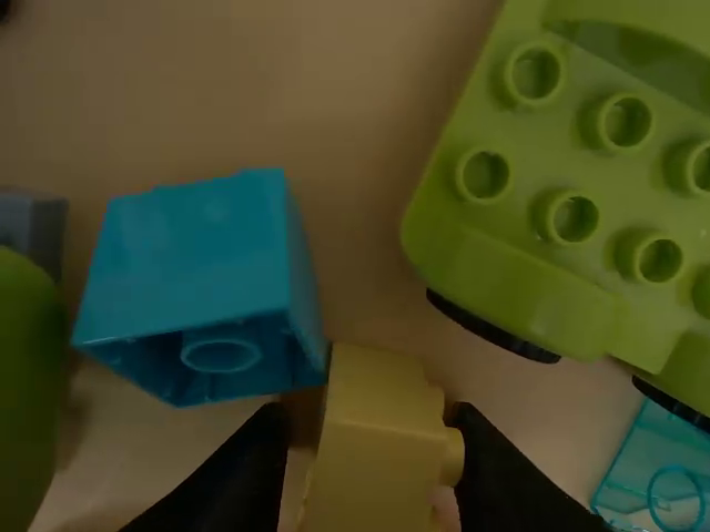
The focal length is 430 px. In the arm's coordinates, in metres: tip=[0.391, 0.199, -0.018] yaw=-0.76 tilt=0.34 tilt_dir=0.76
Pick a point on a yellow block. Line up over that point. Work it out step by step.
Yellow block: pixel (377, 454)
Going straight down, the gripper lands at: (366, 427)
Gap right in the image ≈ 0.002 m
Gap up in the image ≈ 0.007 m, ignoring height (the point only appears below the landing spot because of the viewpoint)
Image right, in the arm's axes = (cos(yaw), sin(yaw)) = (cos(-0.76), sin(-0.76)) = (0.725, -0.689)
Image up, in the arm's axes = (-sin(yaw), cos(yaw)) = (0.689, 0.725)
Move = gap right × image right + gap up × image up = 0.002 × (0.725, -0.689) + 0.007 × (0.689, 0.725) = (0.006, 0.004) m
Target = tip + move = (0.391, 0.199) + (0.006, 0.004) = (0.397, 0.203) m
Distance to move = √(0.006² + 0.004²) = 0.007 m
Already lined up (within 0.02 m)? 0.007 < 0.02, so yes
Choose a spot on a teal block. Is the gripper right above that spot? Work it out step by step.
Teal block: pixel (206, 278)
Going straight down, the gripper lands at: (366, 427)
Gap right in the image ≈ -0.024 m
Gap up in the image ≈ 0.037 m
Image right, in the arm's axes = (cos(yaw), sin(yaw)) = (cos(-0.76), sin(-0.76)) = (0.725, -0.689)
Image up, in the arm's axes = (-sin(yaw), cos(yaw)) = (0.689, 0.725)
Move = gap right × image right + gap up × image up = -0.024 × (0.725, -0.689) + 0.037 × (0.689, 0.725) = (0.008, 0.043) m
Target = tip + move = (0.391, 0.199) + (0.008, 0.043) = (0.399, 0.242) m
Distance to move = √(0.008² + 0.043²) = 0.044 m
Lined up (within 0.02 m)? 0.044 ≥ 0.02, so no
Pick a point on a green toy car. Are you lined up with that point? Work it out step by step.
Green toy car: pixel (555, 212)
Going straight down, the gripper lands at: (366, 427)
Gap right in the image ≈ 0.030 m
Gap up in the image ≈ 0.047 m
Image right, in the arm's axes = (cos(yaw), sin(yaw)) = (cos(-0.76), sin(-0.76)) = (0.725, -0.689)
Image up, in the arm's axes = (-sin(yaw), cos(yaw)) = (0.689, 0.725)
Move = gap right × image right + gap up × image up = 0.030 × (0.725, -0.689) + 0.047 × (0.689, 0.725) = (0.054, 0.013) m
Target = tip + move = (0.391, 0.199) + (0.054, 0.013) = (0.445, 0.212) m
Distance to move = √(0.054² + 0.013²) = 0.056 m
Lined up (within 0.02 m)? 0.056 ≥ 0.02, so no
